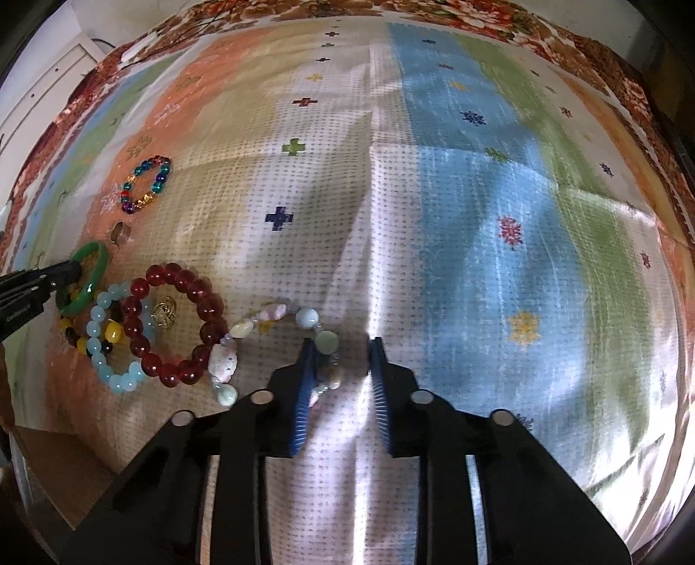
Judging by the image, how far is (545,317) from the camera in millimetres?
122

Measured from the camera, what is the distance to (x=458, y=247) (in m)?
0.135

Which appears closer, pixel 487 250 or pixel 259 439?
pixel 259 439

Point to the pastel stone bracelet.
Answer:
(326,343)

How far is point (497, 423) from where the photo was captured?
63 mm

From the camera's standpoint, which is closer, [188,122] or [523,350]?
[523,350]

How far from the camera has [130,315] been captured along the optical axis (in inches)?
4.70

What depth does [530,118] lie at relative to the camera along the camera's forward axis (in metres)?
0.186

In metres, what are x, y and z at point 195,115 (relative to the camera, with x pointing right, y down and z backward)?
(-0.156, -0.175, -0.201)

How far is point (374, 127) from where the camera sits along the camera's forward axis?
16.8cm

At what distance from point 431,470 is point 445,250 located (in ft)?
0.360

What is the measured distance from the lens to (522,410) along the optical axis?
10.8cm

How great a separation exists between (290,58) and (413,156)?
0.234m

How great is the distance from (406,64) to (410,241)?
23.8cm

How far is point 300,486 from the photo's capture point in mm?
96

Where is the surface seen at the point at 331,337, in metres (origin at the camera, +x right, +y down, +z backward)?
(-0.007, 0.024, -0.122)

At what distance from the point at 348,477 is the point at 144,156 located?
1.022ft

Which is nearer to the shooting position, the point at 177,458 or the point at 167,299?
the point at 177,458

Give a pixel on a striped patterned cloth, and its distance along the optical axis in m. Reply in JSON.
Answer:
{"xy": [478, 217], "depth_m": 0.139}

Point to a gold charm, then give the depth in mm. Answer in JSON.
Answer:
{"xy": [164, 311], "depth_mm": 133}
